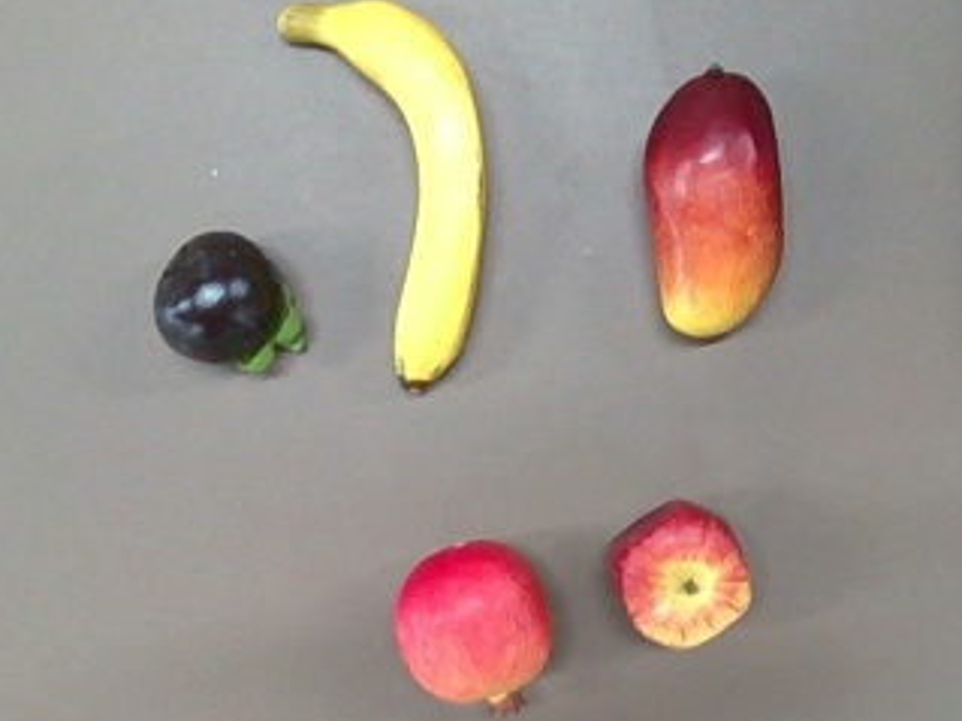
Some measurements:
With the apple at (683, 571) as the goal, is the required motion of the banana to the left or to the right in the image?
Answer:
right
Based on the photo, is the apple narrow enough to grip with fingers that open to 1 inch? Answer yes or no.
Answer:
no
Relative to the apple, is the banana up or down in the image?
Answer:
up
